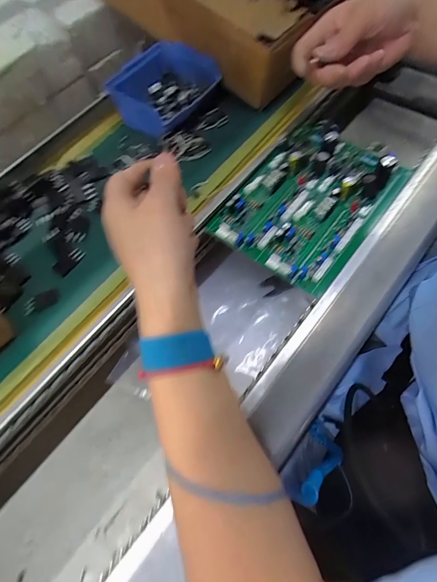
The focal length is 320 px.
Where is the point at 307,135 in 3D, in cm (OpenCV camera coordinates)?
(10.0, -17.5, 36.5)

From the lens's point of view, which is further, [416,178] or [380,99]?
[380,99]

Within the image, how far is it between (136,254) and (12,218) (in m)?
0.229

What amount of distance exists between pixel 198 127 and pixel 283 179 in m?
0.126

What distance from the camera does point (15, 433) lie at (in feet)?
0.898

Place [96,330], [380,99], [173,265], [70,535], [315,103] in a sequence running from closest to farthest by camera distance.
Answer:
[173,265] → [96,330] → [70,535] → [315,103] → [380,99]

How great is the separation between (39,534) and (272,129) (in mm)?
486

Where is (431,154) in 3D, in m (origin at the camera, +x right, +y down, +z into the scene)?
(0.219, -0.140, 0.334)

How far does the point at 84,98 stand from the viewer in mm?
477

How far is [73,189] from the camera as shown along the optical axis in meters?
0.352

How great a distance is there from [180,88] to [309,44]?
0.162 meters

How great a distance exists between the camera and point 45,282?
1.024 feet

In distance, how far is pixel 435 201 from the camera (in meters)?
0.303

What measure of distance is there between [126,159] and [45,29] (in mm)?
232

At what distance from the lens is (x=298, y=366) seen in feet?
0.838

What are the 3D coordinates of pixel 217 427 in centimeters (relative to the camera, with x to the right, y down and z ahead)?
(0.0, 7.7, 18.4)

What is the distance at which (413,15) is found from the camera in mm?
300

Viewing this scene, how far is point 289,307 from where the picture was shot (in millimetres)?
389

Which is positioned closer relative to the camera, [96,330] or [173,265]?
[173,265]

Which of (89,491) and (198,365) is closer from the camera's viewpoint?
(198,365)

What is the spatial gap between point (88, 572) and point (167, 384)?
0.262m

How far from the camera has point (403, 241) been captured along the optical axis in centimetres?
29.1

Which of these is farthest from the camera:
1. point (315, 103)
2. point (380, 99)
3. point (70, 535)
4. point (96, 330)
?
point (380, 99)
